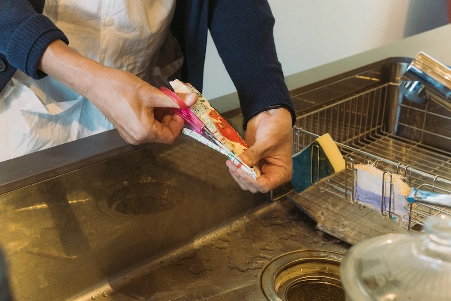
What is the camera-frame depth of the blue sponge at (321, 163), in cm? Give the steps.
Edge pixels: (291, 182), (341, 154)
Actual size across the view: about 9.4 cm
Apparent size = sqrt((341 - 291)^2 + (182 - 154)^2) = 57 px
Focal length: about 440 px
Depth = focal length * actual size / apparent size = 440 * 9.4 / 57 = 72.6 cm
